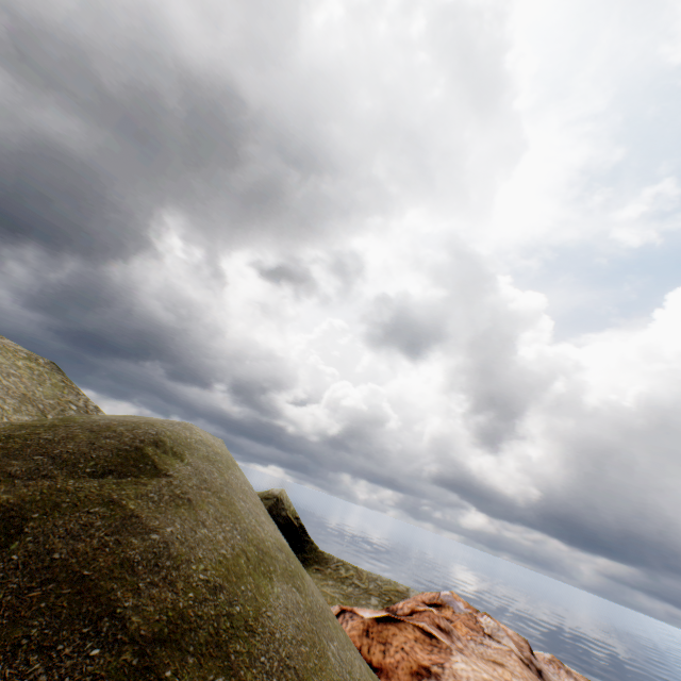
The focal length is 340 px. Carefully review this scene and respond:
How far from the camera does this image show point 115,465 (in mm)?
6836

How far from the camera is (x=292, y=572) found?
25.6ft

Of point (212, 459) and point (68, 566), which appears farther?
point (212, 459)

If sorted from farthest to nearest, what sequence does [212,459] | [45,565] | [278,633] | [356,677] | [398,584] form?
[398,584] → [212,459] → [356,677] → [278,633] → [45,565]

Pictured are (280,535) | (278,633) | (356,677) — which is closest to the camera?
(278,633)

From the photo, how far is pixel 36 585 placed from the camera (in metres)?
4.32

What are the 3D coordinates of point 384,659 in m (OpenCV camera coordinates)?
(1.58, 11.42, 12.20)

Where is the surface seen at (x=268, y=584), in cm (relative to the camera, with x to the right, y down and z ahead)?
(-138, 468, 652)

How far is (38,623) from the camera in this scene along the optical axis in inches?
156

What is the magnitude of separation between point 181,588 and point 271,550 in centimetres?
294

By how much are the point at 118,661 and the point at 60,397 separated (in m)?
37.7

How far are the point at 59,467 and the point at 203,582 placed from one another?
11.6 feet

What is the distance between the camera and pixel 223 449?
11.2 meters

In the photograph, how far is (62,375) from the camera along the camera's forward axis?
37.2 metres

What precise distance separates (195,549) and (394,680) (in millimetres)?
10550

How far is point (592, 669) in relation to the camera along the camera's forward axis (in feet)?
262

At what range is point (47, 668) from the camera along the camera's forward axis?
12.0 feet

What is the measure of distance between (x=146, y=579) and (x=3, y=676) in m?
1.59

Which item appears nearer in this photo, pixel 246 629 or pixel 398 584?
pixel 246 629

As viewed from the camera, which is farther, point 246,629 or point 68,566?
point 246,629

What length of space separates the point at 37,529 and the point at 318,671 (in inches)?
201

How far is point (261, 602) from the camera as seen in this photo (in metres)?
5.95

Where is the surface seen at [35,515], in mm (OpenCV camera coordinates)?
(-4655, 2673, 5199)
